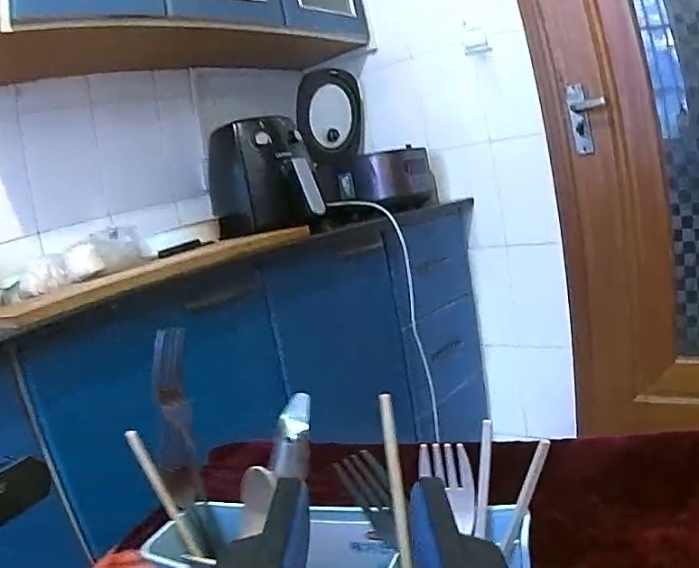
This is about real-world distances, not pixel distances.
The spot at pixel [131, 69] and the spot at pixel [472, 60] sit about 3.0 feet from each other.
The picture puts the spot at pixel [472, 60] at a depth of 4.7 feet.
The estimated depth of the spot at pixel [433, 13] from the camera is 4.8 feet.
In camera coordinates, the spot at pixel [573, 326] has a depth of 4.6 feet.
